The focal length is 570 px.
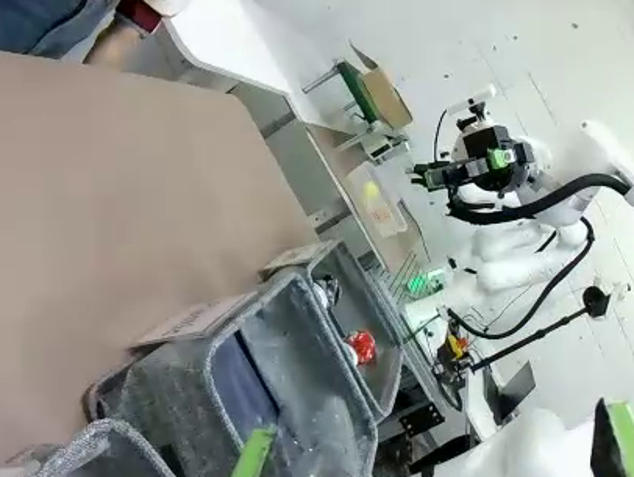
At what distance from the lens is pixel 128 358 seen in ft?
1.521

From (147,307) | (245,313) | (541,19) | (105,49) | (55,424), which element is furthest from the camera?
(541,19)

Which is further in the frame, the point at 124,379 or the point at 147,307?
the point at 147,307

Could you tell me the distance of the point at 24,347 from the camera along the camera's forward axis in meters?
0.367

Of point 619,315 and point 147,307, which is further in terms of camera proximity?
point 619,315

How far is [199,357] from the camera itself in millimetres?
379

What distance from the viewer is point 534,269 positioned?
72.46 inches

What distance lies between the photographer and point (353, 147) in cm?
219.4

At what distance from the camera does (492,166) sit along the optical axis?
75.5 cm

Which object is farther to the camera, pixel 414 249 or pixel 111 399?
pixel 414 249

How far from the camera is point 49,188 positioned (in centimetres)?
47.6

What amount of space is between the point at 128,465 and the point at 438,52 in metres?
3.421

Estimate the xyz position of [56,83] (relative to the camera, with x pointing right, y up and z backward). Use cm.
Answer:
(-28.2, 17.1, -55.7)

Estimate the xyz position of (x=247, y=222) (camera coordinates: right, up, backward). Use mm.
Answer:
(-103, 24, -831)

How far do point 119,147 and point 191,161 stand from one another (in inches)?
6.08

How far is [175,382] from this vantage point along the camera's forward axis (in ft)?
1.230

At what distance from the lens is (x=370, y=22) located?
3.446m

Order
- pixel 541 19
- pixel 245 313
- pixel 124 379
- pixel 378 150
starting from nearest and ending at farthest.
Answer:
pixel 124 379 → pixel 245 313 → pixel 378 150 → pixel 541 19

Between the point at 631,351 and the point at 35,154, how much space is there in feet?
12.053

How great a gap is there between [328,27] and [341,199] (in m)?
2.010

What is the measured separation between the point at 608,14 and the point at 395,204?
213.3 centimetres

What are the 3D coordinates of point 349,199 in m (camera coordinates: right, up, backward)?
(0.105, 0.129, -1.860)

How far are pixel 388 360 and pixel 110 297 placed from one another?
1.756 feet
